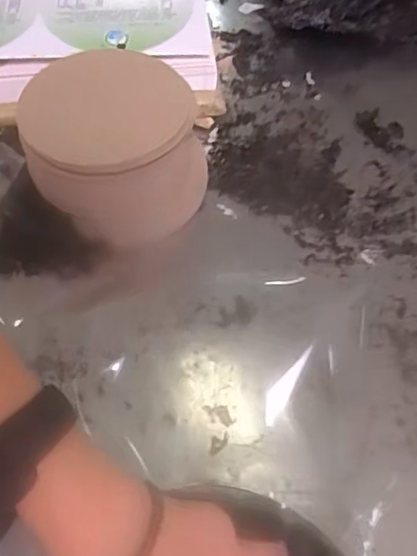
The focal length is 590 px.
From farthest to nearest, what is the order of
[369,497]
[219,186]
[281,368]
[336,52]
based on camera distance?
[336,52], [219,186], [281,368], [369,497]

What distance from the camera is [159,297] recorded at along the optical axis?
47.4cm

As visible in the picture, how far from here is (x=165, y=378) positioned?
43.9cm

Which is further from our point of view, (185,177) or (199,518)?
(185,177)

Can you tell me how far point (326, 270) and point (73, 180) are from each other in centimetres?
21.6

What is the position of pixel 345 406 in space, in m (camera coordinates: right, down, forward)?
(0.090, 0.085, 0.439)

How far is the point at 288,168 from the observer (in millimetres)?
552

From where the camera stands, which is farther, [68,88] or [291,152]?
[291,152]

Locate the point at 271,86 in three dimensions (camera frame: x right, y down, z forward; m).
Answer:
(0.063, -0.200, 0.607)

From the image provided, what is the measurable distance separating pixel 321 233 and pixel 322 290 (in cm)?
5.6

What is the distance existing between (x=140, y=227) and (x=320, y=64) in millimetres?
300

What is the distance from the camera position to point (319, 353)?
45.7 centimetres

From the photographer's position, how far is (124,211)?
1.533 ft

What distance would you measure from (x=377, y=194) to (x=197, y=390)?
24.1 cm

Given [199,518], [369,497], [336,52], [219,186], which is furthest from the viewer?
[336,52]

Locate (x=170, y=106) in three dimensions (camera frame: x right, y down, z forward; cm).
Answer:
(-2.9, -13.2, 43.8)

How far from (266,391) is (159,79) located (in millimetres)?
255

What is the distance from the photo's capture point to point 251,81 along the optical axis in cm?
61.4

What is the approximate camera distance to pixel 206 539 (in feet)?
1.063

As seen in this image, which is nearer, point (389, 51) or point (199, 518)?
point (199, 518)

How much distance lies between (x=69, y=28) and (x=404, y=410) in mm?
440

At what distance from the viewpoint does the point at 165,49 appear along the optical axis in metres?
0.545

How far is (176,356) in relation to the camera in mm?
448
